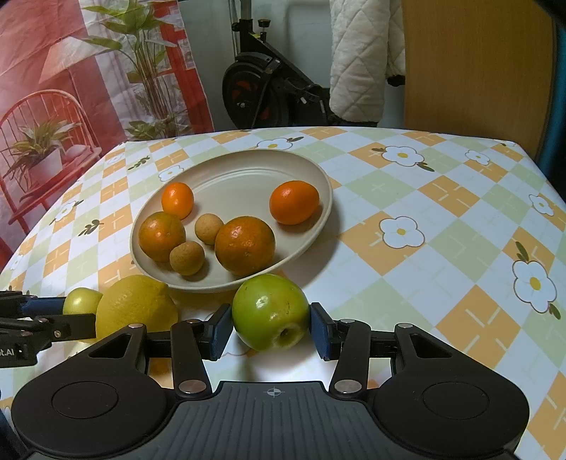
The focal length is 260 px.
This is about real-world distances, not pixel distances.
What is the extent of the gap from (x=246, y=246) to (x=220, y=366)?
3.33 inches

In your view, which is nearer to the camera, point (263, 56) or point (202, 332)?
point (202, 332)

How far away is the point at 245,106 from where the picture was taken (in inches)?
48.18

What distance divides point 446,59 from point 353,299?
49.5cm

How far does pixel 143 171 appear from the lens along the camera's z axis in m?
0.403

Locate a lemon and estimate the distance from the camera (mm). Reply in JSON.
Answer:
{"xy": [136, 306], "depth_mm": 148}

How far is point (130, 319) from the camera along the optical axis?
14.5 cm

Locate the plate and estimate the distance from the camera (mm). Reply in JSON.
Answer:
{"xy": [248, 170], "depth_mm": 303}

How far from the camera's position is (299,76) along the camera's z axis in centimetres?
92.0

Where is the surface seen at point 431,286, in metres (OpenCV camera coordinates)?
(0.119, 0.029, 0.170)

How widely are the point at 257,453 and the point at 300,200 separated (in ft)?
0.636

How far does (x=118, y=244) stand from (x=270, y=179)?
7.60 inches

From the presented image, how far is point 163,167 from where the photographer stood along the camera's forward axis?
39.0cm

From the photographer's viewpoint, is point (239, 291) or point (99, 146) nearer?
point (239, 291)

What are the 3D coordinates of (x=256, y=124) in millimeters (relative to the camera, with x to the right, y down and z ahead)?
(-81, -646, 1276)

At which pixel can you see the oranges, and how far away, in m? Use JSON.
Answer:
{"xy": [245, 244], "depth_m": 0.182}

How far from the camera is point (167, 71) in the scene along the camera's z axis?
2.730 ft

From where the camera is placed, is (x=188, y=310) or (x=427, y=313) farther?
(x=188, y=310)

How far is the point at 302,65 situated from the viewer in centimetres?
115.3

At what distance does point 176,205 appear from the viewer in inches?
10.10
